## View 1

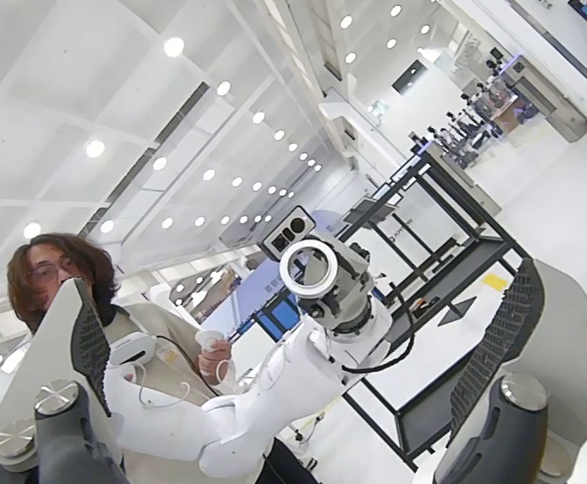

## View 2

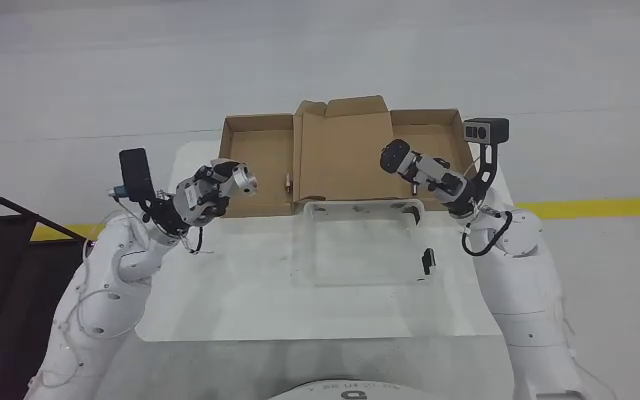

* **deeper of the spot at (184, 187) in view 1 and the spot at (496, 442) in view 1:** the spot at (184, 187) in view 1
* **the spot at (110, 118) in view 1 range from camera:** 4.25 m
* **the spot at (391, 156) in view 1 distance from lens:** 5.51 m
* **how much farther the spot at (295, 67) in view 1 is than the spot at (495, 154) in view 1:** 0.87 m
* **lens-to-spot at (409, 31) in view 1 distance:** 5.55 m
